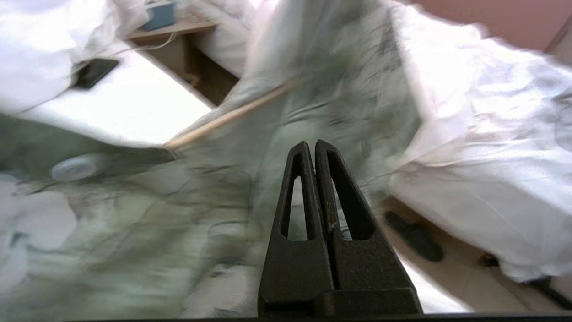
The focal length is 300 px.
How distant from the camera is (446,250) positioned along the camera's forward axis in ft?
4.139

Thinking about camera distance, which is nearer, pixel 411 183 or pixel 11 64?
pixel 11 64

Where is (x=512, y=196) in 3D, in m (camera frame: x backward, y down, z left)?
(-0.805, 0.098, -0.621)

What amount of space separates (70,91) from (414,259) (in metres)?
1.314

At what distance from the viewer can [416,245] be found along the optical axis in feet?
4.041

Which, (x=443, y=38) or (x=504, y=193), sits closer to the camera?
(x=504, y=193)

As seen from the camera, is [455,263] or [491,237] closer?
[491,237]

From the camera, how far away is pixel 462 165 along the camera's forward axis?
2.704 feet

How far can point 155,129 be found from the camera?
67.4 cm

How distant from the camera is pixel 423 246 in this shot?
1222 millimetres

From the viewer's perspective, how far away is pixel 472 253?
47.36 inches

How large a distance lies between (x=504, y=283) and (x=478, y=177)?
2.147 feet

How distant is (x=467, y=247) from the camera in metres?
1.210

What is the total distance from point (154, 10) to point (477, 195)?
4.588 ft

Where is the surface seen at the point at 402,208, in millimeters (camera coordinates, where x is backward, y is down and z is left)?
(-1297, 206, -509)

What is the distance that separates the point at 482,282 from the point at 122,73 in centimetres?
147.9

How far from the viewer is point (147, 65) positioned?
2.882 feet

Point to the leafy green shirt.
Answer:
(314, 87)
